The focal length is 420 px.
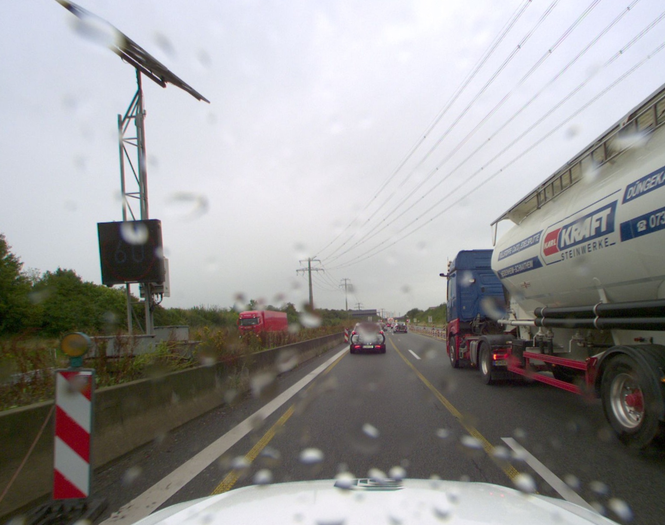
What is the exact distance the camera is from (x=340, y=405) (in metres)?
7.43

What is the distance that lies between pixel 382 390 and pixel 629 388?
552 cm

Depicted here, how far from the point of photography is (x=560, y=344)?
7.03 meters

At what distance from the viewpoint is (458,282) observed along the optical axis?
12.5 m

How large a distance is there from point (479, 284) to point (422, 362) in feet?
14.8

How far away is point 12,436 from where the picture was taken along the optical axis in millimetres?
3603

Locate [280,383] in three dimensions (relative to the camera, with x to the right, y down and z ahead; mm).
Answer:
(-1297, 3096, 10498)

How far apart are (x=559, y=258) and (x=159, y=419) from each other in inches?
240

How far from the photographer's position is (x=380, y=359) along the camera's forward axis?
54.9ft

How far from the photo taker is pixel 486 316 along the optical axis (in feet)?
40.1

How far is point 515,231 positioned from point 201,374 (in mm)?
6525

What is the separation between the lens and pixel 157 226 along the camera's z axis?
7.74 metres

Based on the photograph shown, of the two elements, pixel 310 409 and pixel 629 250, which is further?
pixel 310 409

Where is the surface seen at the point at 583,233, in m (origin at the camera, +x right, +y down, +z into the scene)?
(3.23, -0.37, 5.21)

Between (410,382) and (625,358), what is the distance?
6.25 m

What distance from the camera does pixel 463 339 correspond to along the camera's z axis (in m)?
12.3

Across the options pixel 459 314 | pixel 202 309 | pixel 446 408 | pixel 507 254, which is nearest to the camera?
pixel 446 408

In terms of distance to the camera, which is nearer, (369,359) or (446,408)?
(446,408)

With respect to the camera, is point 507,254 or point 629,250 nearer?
point 629,250

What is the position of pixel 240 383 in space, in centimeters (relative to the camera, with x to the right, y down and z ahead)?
(-193, 256, 876)

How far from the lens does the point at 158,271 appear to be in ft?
25.5

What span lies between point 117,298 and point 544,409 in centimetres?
5479

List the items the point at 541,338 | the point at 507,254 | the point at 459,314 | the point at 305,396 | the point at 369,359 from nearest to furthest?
the point at 541,338 → the point at 507,254 → the point at 305,396 → the point at 459,314 → the point at 369,359
